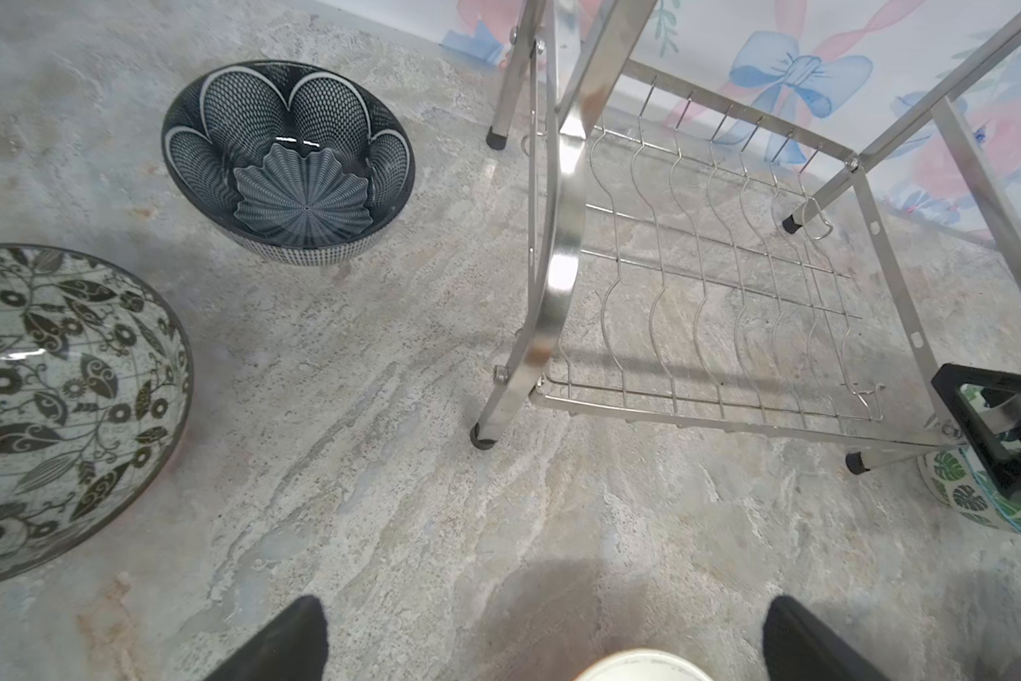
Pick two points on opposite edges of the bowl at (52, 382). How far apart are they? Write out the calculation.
Real size ≈ 11.1 cm
Edge pixels: (51, 247), (51, 557)
Apparent size = 557 − 247 = 310 px
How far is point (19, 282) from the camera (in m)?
0.184
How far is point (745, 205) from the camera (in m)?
0.461
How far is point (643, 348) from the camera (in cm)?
34.3
